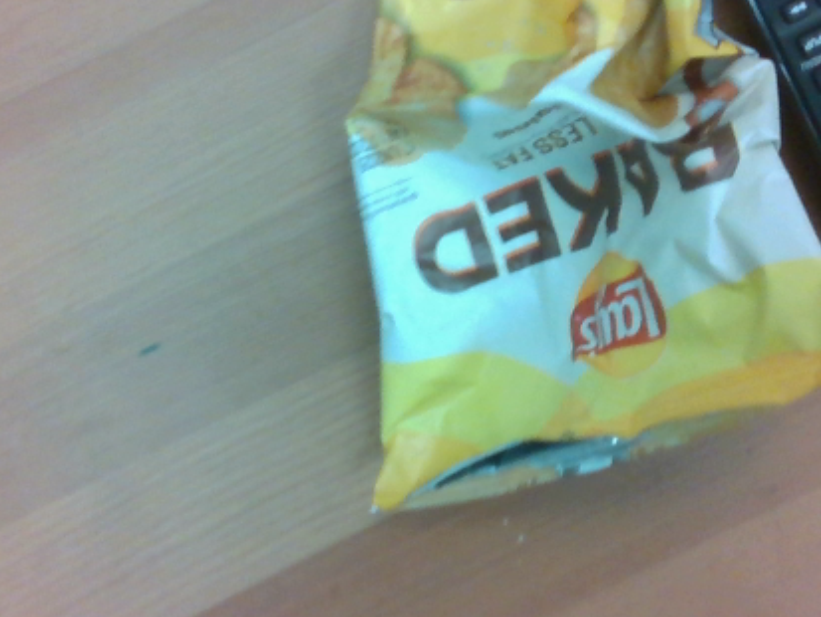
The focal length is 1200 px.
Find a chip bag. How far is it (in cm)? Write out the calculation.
Location: (605, 279)
Edge pixels: (356, 181), (777, 150)
Apparent span = √((777 - 356)² + (181 - 150)²) = 422 px
Real span ≈ 9.7 cm
Distance = focal length · real span / apparent span = 1200 · 9.7 / 422 = 27.6 cm
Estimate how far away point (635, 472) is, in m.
0.315
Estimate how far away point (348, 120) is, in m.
0.297
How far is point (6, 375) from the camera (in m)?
0.314
